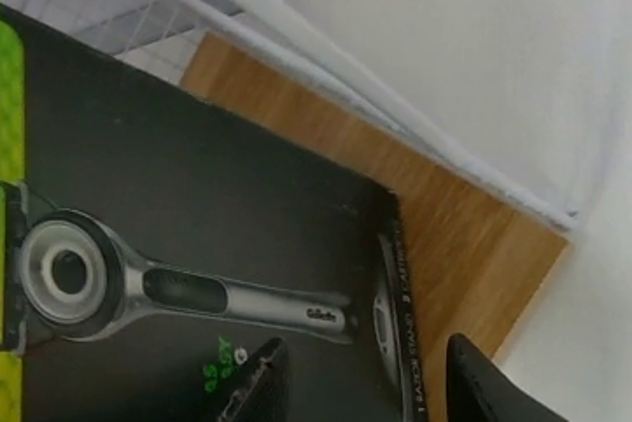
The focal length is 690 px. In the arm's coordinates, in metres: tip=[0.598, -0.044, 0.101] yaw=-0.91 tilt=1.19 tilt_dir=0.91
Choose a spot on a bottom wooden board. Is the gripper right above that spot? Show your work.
Bottom wooden board: pixel (482, 258)
Going straight down, the gripper lands at: (499, 375)
Error right in the picture: about 0.001 m
Error up in the picture: about 0.036 m
Picture right, in the arm's axes = (cos(yaw), sin(yaw)) = (cos(-0.91), sin(-0.91)) = (0.614, -0.790)
Picture up, in the arm's axes = (-sin(yaw), cos(yaw)) = (0.790, 0.614)
Move = error right * picture right + error up * picture up = 0.001 * (0.614, -0.790) + 0.036 * (0.790, 0.614) = (0.029, 0.021) m
New position = tip + move = (0.598, -0.044) + (0.029, 0.021) = (0.627, -0.023) m
Distance to move = sqrt(0.029^2 + 0.021^2) = 0.036 m
Lined up (within 0.02 m)? 0.036 >= 0.02, so no
